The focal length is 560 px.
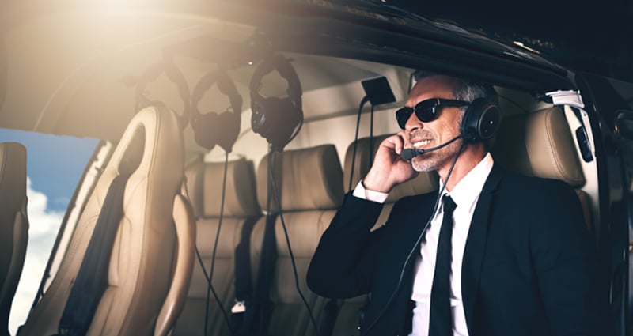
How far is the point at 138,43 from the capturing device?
6.80 feet

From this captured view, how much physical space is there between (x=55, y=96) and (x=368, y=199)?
1.43m

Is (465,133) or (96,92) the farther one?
(96,92)

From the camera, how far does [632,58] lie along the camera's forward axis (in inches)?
105

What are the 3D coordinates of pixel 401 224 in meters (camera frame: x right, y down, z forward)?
(0.28, 0.19, 1.85)

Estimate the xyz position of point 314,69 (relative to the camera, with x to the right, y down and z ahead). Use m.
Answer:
(-0.01, -0.49, 2.76)

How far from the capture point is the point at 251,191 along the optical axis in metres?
3.23

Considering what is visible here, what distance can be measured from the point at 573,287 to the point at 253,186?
222 cm

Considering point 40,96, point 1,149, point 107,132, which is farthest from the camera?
point 107,132

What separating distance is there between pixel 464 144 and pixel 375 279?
529 millimetres

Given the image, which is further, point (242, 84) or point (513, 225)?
point (242, 84)

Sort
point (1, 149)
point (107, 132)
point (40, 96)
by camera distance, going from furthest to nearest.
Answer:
1. point (107, 132)
2. point (40, 96)
3. point (1, 149)

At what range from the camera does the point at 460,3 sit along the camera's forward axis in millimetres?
2500

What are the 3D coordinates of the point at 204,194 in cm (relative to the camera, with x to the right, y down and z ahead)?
(-67, 16, 334)

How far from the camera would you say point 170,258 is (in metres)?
1.55

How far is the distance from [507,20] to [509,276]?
1.53 metres

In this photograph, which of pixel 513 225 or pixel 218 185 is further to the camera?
pixel 218 185

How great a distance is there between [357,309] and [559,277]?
4.20 ft

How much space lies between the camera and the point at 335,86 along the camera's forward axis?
288 cm

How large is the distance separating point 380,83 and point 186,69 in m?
0.96

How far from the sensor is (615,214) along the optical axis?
5.19 ft

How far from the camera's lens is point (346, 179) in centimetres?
265

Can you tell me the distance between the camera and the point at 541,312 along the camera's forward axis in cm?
146
